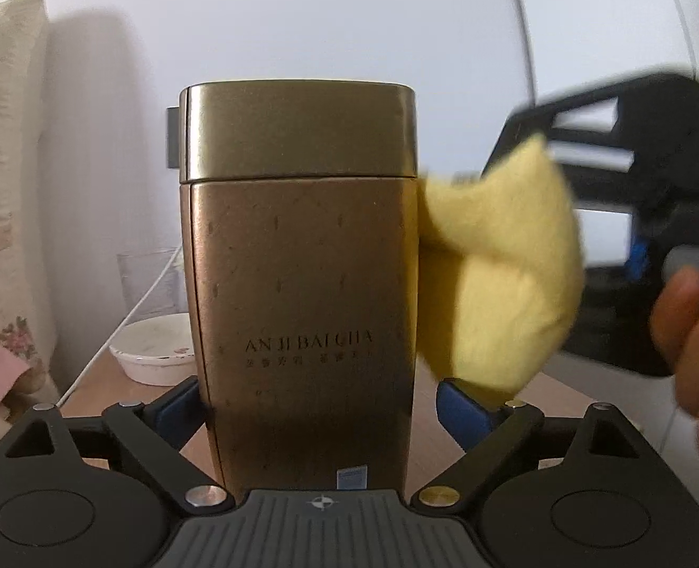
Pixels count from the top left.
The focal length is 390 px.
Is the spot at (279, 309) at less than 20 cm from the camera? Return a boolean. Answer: true
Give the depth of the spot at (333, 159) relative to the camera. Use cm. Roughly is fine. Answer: 10 cm
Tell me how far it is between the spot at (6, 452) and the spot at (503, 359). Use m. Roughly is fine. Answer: 0.13 m
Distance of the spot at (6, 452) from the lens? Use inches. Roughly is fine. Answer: 2 in
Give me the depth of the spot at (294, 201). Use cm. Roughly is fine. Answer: 10 cm
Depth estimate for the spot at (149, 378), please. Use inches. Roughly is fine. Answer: 11 in
